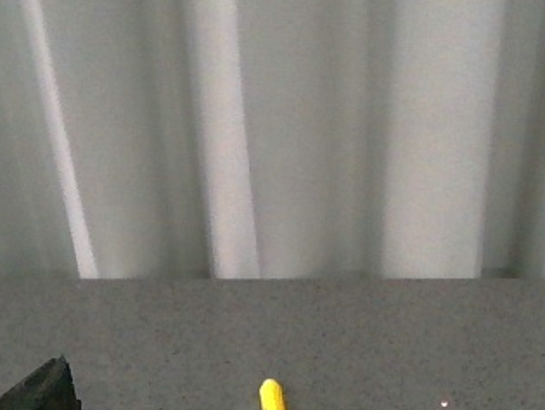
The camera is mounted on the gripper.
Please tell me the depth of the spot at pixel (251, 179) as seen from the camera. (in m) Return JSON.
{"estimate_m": 0.599}
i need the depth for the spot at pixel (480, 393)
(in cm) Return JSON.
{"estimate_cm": 49.4}
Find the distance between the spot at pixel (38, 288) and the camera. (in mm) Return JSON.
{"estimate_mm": 648}
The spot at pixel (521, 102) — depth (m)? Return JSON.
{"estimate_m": 0.597}
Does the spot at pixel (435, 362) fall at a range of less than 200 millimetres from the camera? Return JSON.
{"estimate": false}
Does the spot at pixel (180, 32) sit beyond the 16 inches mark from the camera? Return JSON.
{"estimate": true}
